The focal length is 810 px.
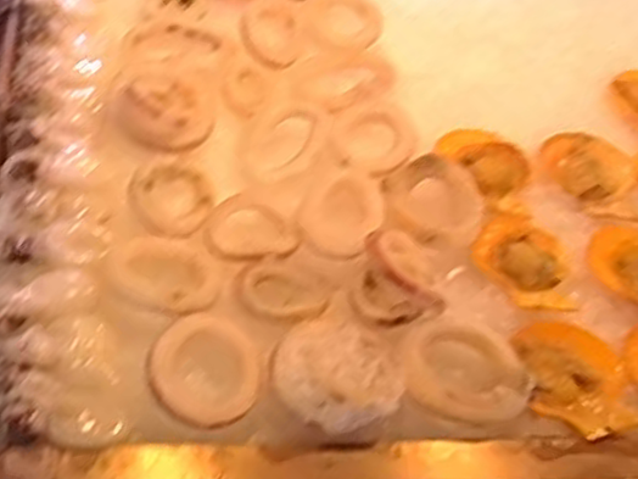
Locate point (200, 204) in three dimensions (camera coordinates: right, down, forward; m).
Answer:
(-0.076, -0.023, 0.510)

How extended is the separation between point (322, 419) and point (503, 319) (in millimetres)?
134

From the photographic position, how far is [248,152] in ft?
1.758

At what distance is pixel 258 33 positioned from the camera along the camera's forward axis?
0.597 m

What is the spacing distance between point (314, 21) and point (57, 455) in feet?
1.230

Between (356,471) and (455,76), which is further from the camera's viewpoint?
(455,76)

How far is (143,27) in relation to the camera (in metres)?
0.584

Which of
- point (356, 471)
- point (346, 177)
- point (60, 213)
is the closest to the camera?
point (356, 471)

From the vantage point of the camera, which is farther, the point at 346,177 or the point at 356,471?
the point at 346,177

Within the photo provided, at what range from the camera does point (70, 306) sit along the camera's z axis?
17.85 inches

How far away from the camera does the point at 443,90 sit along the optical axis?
623mm

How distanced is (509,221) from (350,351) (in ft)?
0.510

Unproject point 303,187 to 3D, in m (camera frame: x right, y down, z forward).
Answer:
(-0.012, -0.034, 0.531)

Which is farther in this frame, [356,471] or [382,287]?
[382,287]

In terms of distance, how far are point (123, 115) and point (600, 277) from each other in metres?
0.315

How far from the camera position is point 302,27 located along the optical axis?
62.0 centimetres

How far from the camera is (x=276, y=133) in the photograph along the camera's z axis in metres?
0.561

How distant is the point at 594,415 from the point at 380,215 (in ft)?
0.528

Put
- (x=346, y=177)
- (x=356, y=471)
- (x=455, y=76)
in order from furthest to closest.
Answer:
(x=455, y=76)
(x=346, y=177)
(x=356, y=471)

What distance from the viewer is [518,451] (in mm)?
469

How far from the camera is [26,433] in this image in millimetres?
409

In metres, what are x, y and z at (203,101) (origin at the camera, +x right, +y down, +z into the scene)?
(-0.079, -0.094, 0.546)

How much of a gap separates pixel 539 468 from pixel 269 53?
1.057ft
